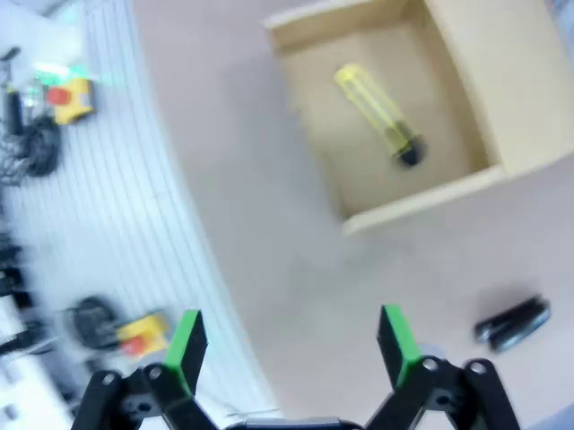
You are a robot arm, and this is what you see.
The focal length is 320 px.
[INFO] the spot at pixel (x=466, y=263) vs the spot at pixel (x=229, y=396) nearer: The spot at pixel (x=466, y=263)
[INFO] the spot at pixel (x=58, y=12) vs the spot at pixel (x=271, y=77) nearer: The spot at pixel (x=271, y=77)
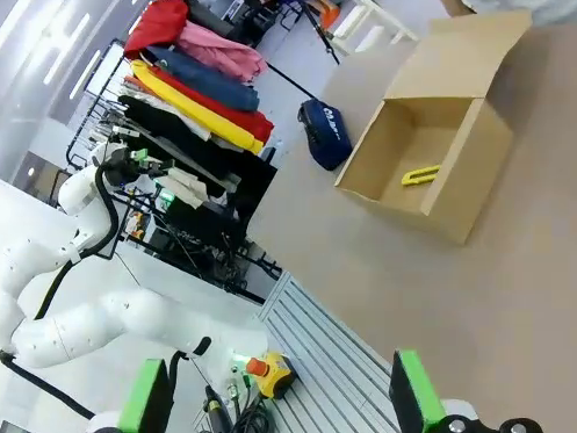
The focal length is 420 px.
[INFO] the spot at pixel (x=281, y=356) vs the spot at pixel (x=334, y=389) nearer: The spot at pixel (x=334, y=389)
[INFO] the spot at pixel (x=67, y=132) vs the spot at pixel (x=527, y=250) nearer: The spot at pixel (x=527, y=250)
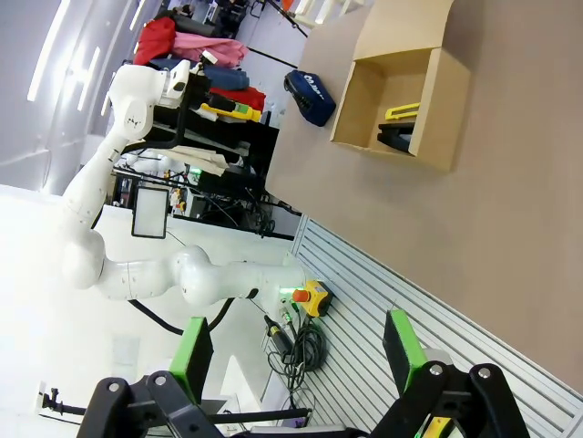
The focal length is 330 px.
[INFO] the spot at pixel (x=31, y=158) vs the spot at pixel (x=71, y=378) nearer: The spot at pixel (x=71, y=378)
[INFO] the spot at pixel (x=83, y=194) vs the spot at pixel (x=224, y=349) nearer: The spot at pixel (x=83, y=194)
